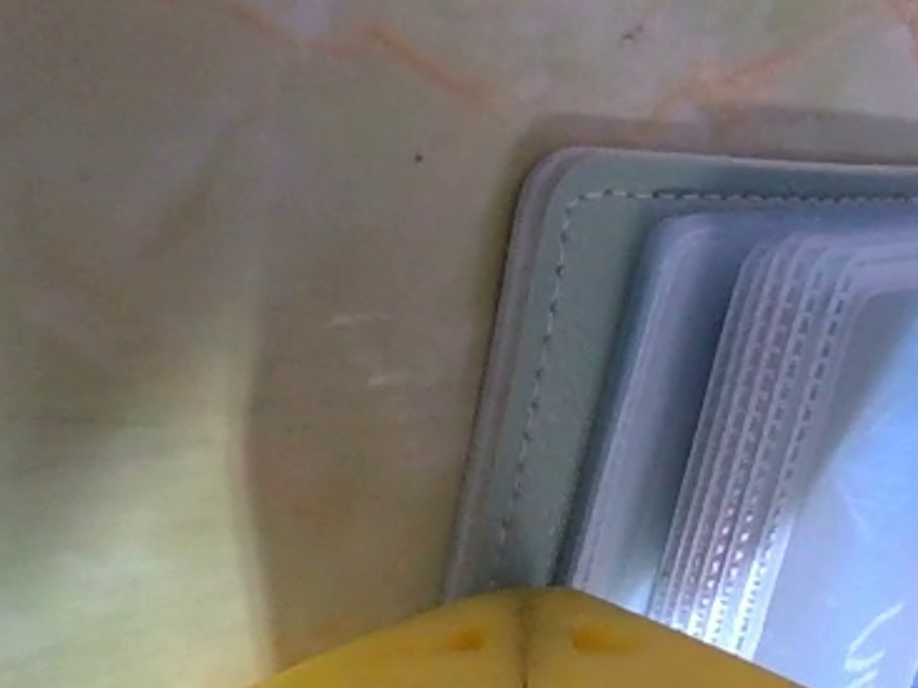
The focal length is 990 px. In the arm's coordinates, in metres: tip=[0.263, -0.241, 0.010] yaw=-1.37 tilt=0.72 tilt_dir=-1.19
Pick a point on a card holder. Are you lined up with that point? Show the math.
Card holder: pixel (564, 323)
Going straight down, the gripper lands at: (524, 579)
Gap right in the picture ~ 0.001 m
Gap up in the picture ~ 0.027 m
Picture right, in the arm's axes = (cos(yaw), sin(yaw)) = (cos(-1.37), sin(-1.37)) = (0.199, -0.980)
Picture up, in the arm's axes = (-sin(yaw), cos(yaw)) = (0.980, 0.199)
Move = gap right * picture right + gap up * picture up = 0.001 * (0.199, -0.980) + 0.027 * (0.980, 0.199) = (0.027, 0.004) m
New position = tip + move = (0.263, -0.241) + (0.027, 0.004) = (0.290, -0.237) m
Length of the move = sqrt(0.027**2 + 0.004**2) = 0.027 m
Lined up (within 0.02 m)? 0.027 >= 0.02, so no
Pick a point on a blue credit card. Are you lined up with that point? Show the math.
Blue credit card: pixel (914, 426)
Going straight down, the gripper lands at: (524, 579)
Gap right in the picture ~ 0.042 m
Gap up in the picture ~ 0.008 m
Picture right, in the arm's axes = (cos(yaw), sin(yaw)) = (cos(-1.37), sin(-1.37)) = (0.199, -0.980)
Picture up, in the arm's axes = (-sin(yaw), cos(yaw)) = (0.980, 0.199)
Move = gap right * picture right + gap up * picture up = 0.042 * (0.199, -0.980) + 0.008 * (0.980, 0.199) = (0.016, -0.040) m
New position = tip + move = (0.263, -0.241) + (0.016, -0.040) = (0.279, -0.281) m
Length of the move = sqrt(0.016**2 + (-0.040)**2) = 0.043 m
Lined up (within 0.02 m)? 0.043 >= 0.02, so no
